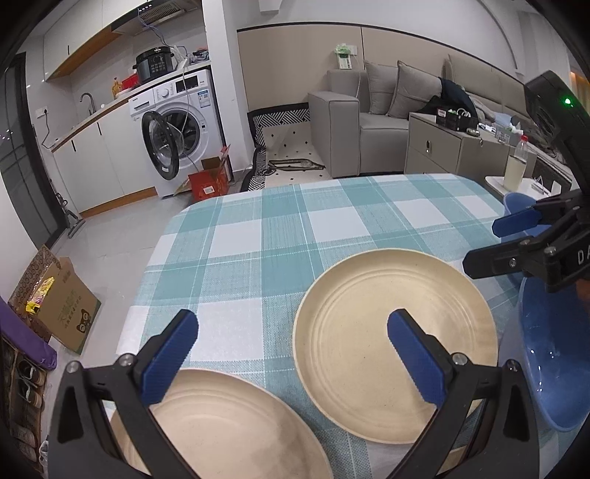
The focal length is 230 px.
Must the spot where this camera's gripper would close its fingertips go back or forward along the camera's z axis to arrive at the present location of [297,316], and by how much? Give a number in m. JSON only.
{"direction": "forward", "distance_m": 0.058}

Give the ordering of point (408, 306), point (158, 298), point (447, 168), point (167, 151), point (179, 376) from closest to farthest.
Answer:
point (179, 376) → point (408, 306) → point (158, 298) → point (447, 168) → point (167, 151)

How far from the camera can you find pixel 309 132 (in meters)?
1.839

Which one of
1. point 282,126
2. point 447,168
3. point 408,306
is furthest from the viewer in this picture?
point 282,126

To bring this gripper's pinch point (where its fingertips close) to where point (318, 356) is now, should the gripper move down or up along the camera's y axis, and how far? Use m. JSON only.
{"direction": "down", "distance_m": 0.062}

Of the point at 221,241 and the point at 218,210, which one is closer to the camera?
the point at 221,241

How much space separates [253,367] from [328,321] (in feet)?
0.276

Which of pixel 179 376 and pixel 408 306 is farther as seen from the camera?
pixel 408 306

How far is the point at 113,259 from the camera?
1059 mm

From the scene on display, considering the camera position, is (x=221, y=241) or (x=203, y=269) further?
(x=221, y=241)

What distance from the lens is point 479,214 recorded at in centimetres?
31.2

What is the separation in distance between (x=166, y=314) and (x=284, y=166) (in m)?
1.559

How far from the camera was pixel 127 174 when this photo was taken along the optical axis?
1.435 metres

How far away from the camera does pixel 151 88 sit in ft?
3.266

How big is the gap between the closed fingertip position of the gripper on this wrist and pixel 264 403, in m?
0.089

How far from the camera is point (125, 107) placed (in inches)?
41.65

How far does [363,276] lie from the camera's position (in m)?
0.238

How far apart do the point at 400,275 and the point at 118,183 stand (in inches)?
83.58

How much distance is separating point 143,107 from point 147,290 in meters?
1.471

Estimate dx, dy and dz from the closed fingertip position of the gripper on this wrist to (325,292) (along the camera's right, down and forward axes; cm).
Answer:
(3.2, 1.2, 8.9)

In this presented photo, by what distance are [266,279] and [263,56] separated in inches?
76.50

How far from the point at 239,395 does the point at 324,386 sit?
70 millimetres

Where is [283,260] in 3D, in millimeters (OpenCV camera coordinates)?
(-12, 19, 282)

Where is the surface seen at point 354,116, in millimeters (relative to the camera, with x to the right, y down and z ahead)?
(344, -713, 1085)

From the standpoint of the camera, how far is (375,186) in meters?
0.400

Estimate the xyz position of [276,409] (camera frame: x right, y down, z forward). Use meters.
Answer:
(-0.012, 0.122, 0.135)

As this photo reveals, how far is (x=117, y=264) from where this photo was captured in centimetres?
101.5
